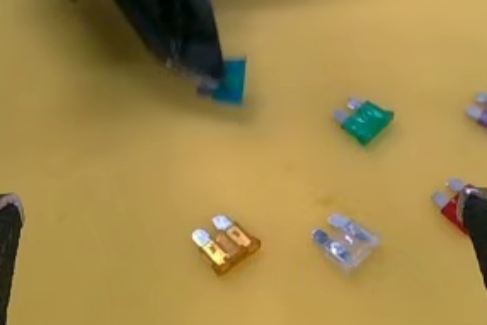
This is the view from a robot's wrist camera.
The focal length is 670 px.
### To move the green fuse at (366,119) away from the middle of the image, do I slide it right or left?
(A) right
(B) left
(A)

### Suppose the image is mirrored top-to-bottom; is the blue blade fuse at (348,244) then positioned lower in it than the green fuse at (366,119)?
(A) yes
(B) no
(B)

